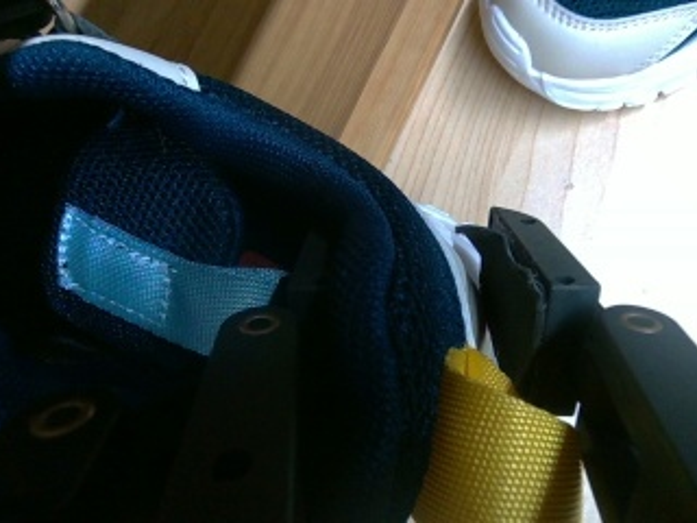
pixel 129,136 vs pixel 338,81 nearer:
pixel 129,136
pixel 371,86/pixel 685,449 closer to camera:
pixel 685,449
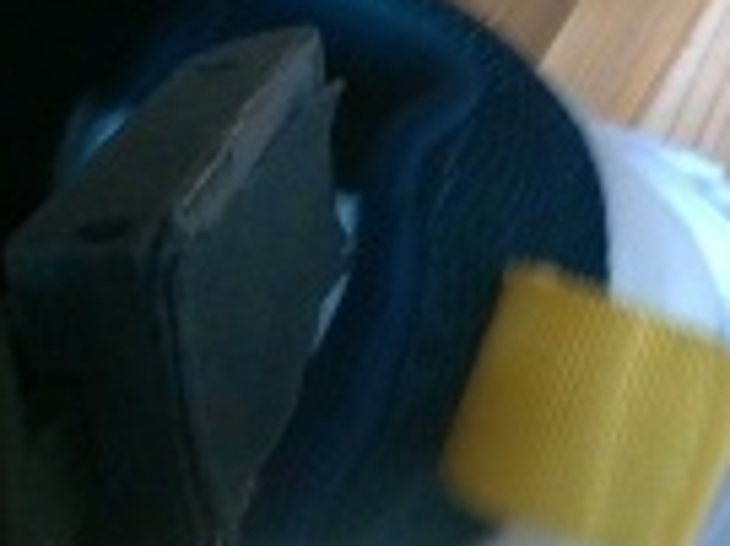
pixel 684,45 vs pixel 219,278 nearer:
pixel 219,278
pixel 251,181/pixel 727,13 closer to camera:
pixel 251,181
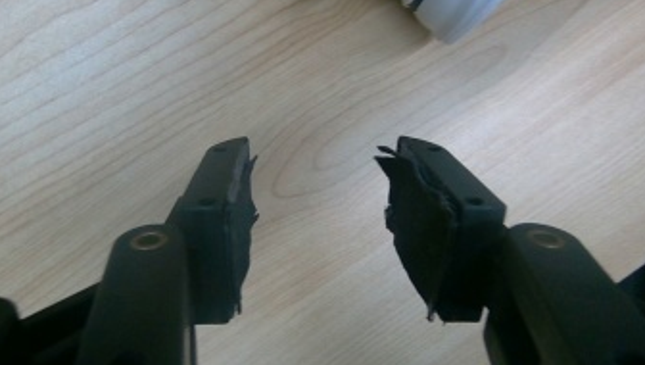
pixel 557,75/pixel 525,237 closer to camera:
pixel 525,237
